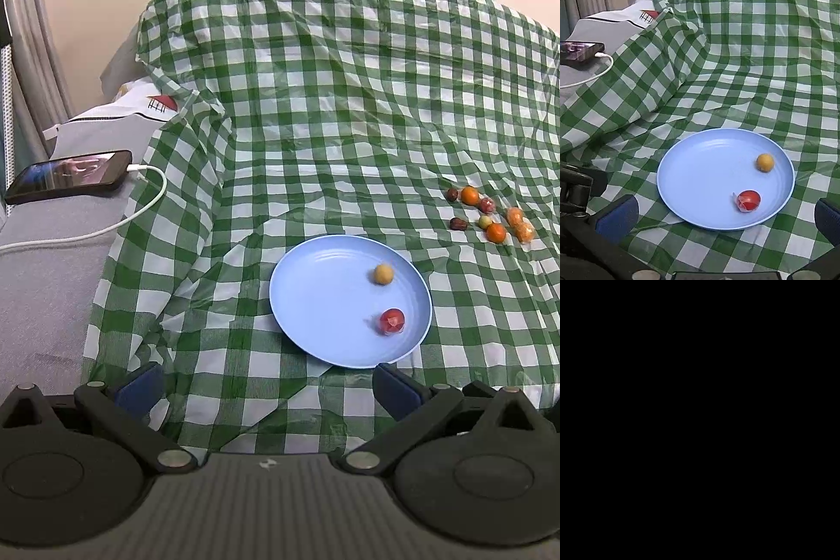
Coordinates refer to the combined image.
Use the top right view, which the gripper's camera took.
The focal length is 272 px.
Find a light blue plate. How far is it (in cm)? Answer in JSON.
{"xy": [700, 175], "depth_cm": 41.1}
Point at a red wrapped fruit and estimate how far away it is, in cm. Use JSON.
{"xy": [748, 200], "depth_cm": 34.4}
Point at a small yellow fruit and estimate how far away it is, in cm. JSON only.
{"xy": [764, 162], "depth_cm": 40.6}
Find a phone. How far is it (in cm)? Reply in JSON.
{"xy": [564, 51], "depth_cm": 41.8}
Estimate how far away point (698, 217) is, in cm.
35.1
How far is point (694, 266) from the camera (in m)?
0.300
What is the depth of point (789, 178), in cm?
38.0
